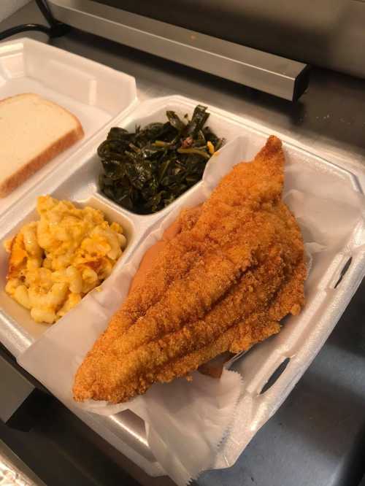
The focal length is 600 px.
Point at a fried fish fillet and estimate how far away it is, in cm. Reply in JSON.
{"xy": [206, 287], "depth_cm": 39.5}
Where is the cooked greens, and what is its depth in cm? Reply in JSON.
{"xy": [156, 161], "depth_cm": 52.0}
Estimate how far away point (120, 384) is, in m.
0.371
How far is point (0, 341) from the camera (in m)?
0.446
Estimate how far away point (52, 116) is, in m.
0.586
